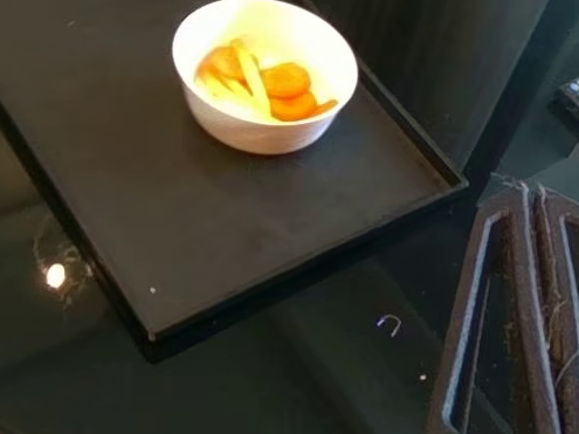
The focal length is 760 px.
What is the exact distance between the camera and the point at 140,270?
471 millimetres

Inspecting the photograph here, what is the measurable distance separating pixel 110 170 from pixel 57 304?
9.5 cm

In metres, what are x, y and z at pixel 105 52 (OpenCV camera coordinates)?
(-0.122, -0.114, 0.570)

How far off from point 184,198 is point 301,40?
0.150m

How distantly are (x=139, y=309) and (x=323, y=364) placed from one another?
4.19 inches

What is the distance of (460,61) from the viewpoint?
0.638 metres

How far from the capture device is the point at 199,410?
0.432 metres

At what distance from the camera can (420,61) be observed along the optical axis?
630 millimetres

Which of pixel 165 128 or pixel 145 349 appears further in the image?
pixel 165 128

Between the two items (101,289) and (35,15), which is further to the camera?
(35,15)

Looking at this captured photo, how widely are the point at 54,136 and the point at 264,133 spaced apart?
0.129 m

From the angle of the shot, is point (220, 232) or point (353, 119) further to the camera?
point (353, 119)

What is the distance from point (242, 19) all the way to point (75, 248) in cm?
19.8

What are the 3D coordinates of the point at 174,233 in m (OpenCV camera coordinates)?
(-0.066, 0.010, 0.489)

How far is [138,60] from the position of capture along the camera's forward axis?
57.1 centimetres

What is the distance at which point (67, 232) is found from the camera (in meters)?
0.487

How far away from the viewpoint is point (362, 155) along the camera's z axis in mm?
548

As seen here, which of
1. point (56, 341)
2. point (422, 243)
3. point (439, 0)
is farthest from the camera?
point (439, 0)

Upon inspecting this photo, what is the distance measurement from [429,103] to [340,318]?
0.217 metres

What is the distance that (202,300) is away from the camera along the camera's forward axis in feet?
1.524

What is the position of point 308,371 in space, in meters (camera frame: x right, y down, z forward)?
(0.012, 0.091, 0.451)

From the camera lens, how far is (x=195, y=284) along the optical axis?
1.540 feet

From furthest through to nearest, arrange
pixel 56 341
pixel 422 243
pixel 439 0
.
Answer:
pixel 439 0, pixel 422 243, pixel 56 341
